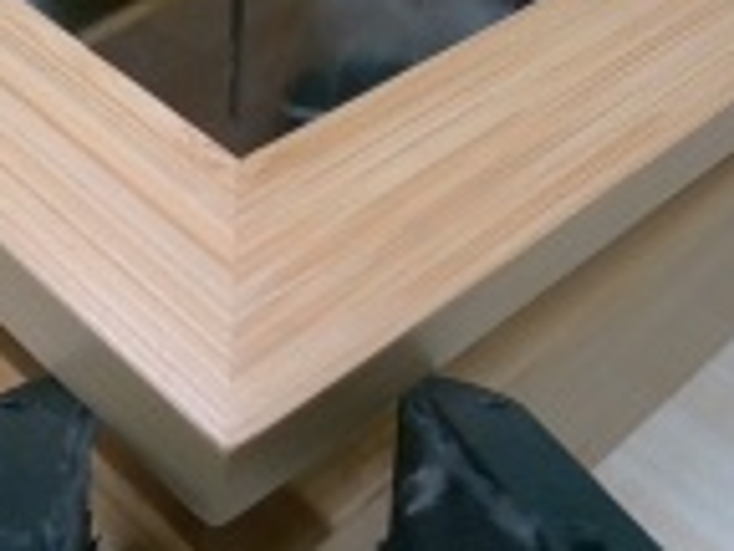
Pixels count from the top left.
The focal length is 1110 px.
1. How far is the spot at pixel (191, 533) from where the picture was taken? Tell me briefly.
That's 3.7 inches.
2. Let me know the depth of the spot at pixel (384, 415). Tell me briefly.
That's 4.2 inches.
3. what is distance of the spot at pixel (12, 456) to the camera
Tell me briefly.
The camera is 3.1 inches from the spot at pixel (12, 456).
4. depth of the spot at pixel (165, 176)
Tell me briefly.
It's about 3.8 inches away.
5. Pick the nearer of the spot at pixel (619, 543) and the spot at pixel (186, 206). Tell me briefly.
It's the spot at pixel (619, 543).
6. What is the depth value of the spot at pixel (466, 99)? Tell me briefly.
About 4.5 inches from the camera.
